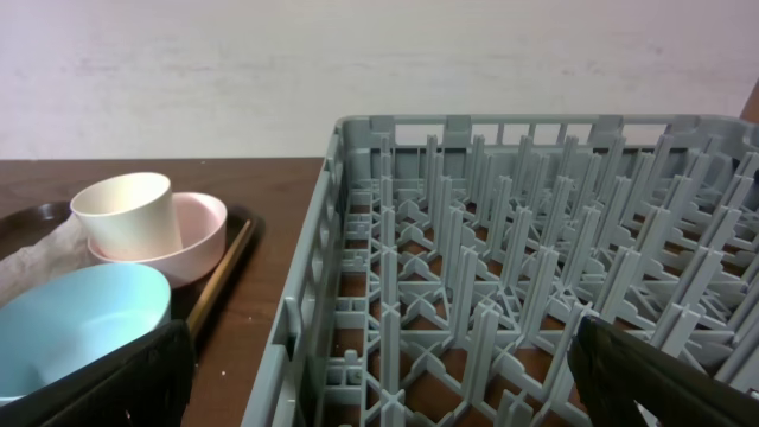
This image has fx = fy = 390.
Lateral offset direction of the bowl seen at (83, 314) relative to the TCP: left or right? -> Left
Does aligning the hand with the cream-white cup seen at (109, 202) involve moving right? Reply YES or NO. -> NO
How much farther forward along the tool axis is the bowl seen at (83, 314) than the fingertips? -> ~6.5 inches
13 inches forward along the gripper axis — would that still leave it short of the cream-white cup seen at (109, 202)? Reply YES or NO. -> NO
